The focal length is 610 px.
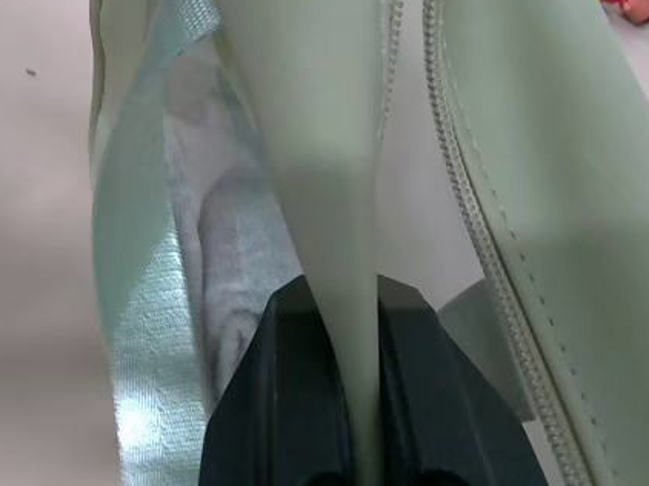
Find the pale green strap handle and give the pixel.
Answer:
[145,336]

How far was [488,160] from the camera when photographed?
0.094 meters

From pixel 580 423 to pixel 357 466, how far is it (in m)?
0.031

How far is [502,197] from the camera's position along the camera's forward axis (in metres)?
0.092

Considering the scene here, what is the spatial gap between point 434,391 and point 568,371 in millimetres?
28

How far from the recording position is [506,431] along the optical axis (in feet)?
0.212

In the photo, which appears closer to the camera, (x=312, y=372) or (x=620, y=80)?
(x=312, y=372)

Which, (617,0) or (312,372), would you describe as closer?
(312,372)

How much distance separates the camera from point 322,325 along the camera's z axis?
0.071m

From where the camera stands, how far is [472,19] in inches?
3.97

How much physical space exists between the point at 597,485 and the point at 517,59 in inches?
2.56

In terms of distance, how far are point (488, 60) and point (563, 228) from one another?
0.030 meters

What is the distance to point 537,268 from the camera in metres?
0.089

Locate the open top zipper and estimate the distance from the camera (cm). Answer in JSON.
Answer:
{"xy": [459, 171], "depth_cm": 9.3}

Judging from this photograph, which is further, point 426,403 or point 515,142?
point 515,142

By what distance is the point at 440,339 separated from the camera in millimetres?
70

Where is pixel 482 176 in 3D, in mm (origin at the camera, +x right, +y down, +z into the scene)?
(24, -10, 92)

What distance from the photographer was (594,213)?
0.316 ft

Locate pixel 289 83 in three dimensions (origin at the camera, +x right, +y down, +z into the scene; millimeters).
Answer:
(-4, -19, 73)
